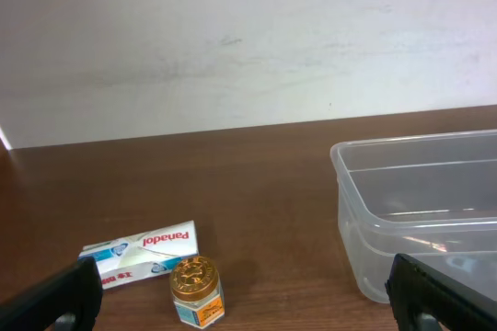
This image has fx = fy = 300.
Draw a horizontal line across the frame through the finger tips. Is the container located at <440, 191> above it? yes
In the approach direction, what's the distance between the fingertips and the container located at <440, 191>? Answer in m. about 0.209 m
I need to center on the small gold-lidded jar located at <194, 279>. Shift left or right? left
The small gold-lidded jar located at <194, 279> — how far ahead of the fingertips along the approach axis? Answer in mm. about 104 mm
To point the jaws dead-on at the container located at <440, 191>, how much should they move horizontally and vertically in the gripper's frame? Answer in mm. right 211 mm / down 96 mm
